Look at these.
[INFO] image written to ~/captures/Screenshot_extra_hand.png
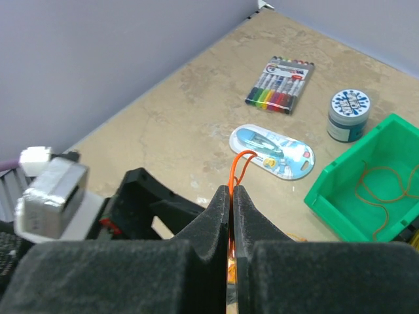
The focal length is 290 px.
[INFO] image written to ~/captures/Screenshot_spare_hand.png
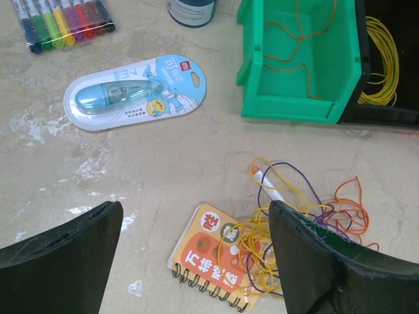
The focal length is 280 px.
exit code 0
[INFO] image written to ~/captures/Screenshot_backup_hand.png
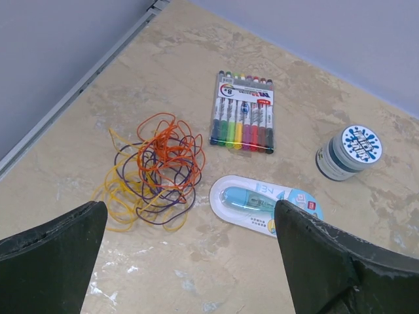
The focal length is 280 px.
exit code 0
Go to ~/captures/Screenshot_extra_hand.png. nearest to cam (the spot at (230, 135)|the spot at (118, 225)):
the spot at (118, 225)
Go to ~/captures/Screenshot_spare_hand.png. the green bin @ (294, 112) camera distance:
32.7 centimeters
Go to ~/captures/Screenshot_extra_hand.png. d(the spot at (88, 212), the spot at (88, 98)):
52.4 centimeters
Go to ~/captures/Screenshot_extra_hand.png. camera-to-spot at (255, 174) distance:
50.2 centimeters
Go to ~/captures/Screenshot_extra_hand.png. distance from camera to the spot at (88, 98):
68.5 centimeters
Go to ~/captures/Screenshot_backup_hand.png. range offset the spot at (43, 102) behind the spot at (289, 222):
31.3 centimeters
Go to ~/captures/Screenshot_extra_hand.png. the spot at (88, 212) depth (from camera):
22.9 centimeters
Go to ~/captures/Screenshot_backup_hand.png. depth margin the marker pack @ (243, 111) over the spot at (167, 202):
6.2 centimeters
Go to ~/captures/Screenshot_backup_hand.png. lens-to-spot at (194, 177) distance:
40.8 centimeters
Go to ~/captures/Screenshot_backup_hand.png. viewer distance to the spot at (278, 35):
53.8 centimeters
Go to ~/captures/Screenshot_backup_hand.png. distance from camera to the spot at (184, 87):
47.4 centimeters
